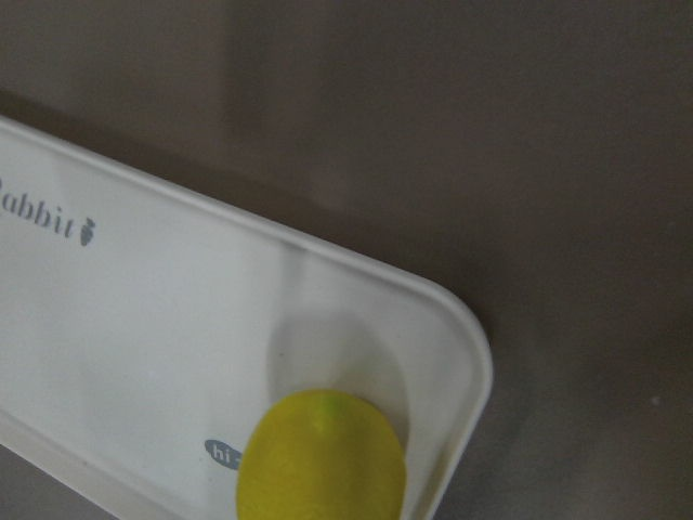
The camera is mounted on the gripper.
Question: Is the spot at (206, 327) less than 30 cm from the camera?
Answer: Yes.

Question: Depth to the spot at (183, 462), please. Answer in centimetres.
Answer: 27.7

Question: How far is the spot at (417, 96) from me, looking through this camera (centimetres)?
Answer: 16.1

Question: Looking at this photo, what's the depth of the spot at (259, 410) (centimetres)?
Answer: 23.9

